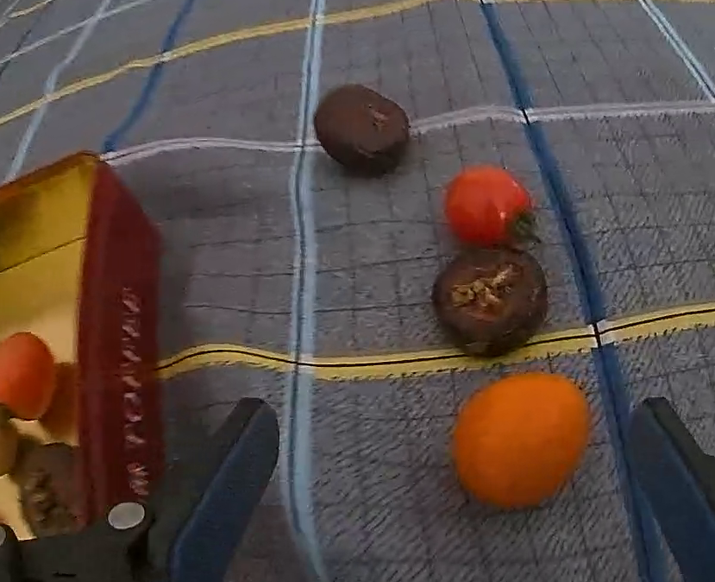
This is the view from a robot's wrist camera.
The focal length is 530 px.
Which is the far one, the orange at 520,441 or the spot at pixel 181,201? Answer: Looks like the spot at pixel 181,201.
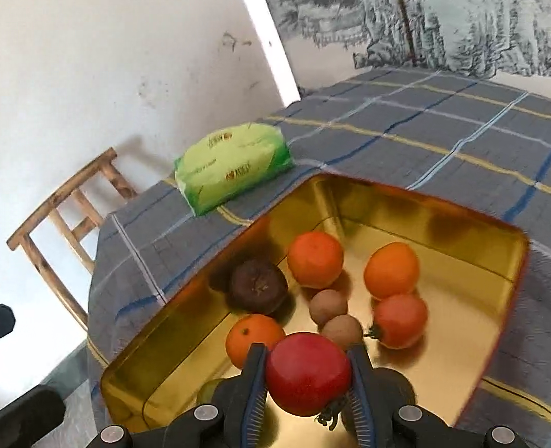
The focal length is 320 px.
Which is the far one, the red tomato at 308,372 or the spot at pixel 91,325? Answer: Looks like the spot at pixel 91,325.
